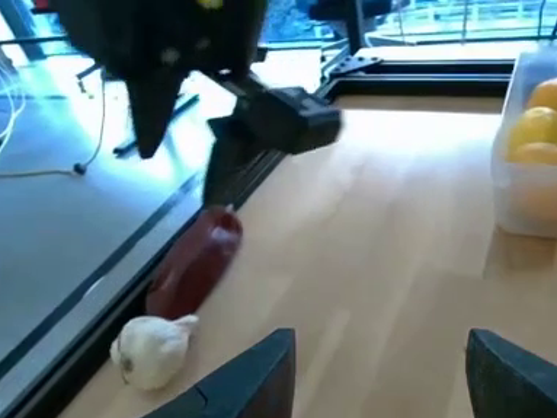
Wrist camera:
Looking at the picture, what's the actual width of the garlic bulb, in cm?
4.7 cm
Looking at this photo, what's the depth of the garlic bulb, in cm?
29.9 cm
